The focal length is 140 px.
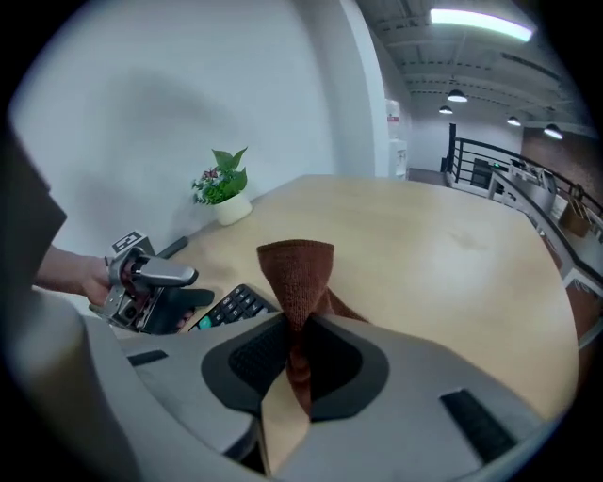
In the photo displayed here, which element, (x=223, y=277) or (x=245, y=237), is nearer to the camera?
(x=223, y=277)

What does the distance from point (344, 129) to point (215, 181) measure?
1016 millimetres

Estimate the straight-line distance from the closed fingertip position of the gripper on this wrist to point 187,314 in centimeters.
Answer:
19.8

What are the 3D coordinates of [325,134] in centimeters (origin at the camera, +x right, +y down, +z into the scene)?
(17.1, -72.5, 82.7)

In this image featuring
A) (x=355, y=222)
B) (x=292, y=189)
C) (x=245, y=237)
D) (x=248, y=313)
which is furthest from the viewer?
(x=292, y=189)

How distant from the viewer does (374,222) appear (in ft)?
0.950

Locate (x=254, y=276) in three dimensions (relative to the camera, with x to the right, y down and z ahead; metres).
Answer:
(-0.082, 0.065, 0.243)

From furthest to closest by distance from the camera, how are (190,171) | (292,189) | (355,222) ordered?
1. (292,189)
2. (190,171)
3. (355,222)

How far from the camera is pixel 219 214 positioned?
1.376 ft

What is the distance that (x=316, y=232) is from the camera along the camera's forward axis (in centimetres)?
30.8

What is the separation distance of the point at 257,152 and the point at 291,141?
22.2cm

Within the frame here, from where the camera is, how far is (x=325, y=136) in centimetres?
83.6

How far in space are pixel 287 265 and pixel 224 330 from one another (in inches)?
2.29

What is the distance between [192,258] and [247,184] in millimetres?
383

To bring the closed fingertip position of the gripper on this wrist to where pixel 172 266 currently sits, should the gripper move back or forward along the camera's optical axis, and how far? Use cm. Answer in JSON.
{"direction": "forward", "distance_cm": 3.8}

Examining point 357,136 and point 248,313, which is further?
point 357,136

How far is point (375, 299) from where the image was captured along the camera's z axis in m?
0.164

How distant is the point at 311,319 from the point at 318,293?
0.064 feet

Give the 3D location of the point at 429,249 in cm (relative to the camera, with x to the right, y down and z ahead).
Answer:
(22.6, 1.6, 19.8)

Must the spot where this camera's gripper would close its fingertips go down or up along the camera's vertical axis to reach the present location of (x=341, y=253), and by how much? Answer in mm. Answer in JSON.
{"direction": "up", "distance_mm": 29}

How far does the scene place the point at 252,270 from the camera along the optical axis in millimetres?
256

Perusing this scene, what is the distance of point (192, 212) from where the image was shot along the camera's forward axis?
1.472 feet

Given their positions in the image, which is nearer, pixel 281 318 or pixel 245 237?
pixel 281 318

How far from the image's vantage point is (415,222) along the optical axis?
0.846ft

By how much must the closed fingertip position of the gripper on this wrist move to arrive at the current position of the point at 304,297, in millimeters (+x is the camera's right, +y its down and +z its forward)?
(10, -13, -12)

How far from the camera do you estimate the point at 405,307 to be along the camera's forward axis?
14.4cm

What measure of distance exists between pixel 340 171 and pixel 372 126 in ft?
1.389
